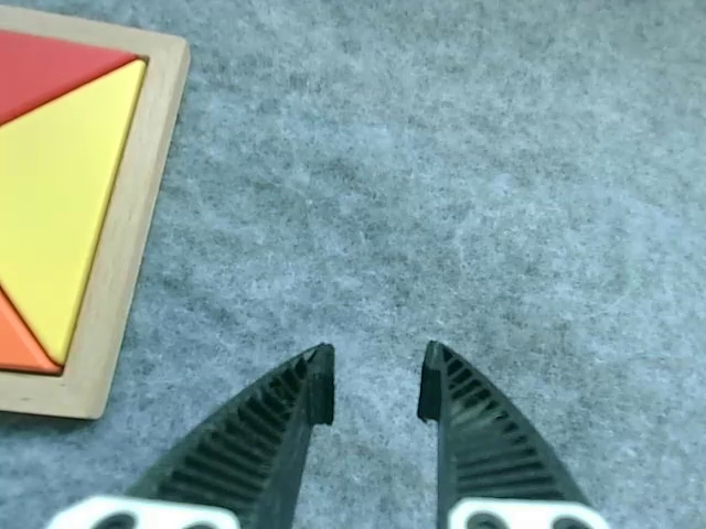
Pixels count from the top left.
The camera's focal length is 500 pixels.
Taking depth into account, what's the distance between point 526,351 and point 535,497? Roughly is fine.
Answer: 9 cm.
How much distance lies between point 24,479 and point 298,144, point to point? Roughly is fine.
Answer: 12 cm.
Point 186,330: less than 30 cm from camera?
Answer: Yes.
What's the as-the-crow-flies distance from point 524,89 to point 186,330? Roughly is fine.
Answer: 15 cm.
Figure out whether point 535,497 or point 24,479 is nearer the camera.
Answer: Point 535,497.
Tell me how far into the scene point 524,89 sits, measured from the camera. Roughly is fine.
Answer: 19 cm.
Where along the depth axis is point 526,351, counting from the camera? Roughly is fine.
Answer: 16 cm.
